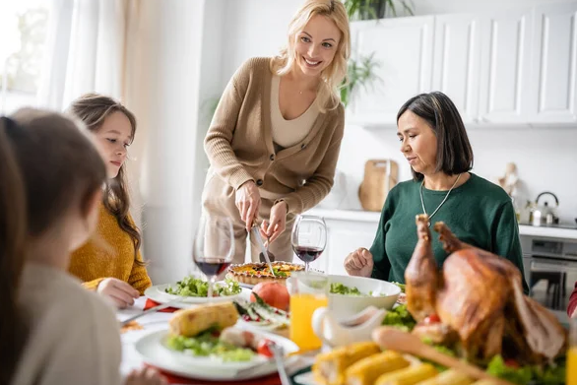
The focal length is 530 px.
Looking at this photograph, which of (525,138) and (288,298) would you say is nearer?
(288,298)

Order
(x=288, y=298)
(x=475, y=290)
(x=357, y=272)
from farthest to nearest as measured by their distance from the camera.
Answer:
(x=357, y=272) → (x=288, y=298) → (x=475, y=290)

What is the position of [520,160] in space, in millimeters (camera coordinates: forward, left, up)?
(3954, -1720, 241)

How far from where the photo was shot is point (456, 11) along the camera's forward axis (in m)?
4.12

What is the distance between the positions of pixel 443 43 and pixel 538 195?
4.25 ft

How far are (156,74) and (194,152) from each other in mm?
747

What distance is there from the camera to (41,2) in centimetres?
364

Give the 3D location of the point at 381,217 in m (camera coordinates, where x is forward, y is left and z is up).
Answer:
(2.04, -0.36, -0.09)

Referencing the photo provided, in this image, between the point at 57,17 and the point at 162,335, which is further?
the point at 57,17

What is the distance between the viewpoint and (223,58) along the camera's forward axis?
4.87 meters

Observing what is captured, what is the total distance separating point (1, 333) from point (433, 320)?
0.68 m

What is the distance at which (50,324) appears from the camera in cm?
65

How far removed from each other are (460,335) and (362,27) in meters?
3.51

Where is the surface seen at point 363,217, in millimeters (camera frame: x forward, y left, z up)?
(3743, -529, -173)

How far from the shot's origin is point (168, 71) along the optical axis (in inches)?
173

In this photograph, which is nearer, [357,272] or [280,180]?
[357,272]

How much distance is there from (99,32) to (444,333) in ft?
12.3

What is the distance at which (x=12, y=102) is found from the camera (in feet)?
11.3

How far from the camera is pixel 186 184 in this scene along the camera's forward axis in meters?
4.35

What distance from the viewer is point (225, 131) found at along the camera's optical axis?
2196 mm

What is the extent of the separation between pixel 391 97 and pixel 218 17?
1.80m

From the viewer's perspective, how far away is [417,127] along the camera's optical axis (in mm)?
1823

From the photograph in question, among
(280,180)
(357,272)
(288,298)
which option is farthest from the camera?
(280,180)
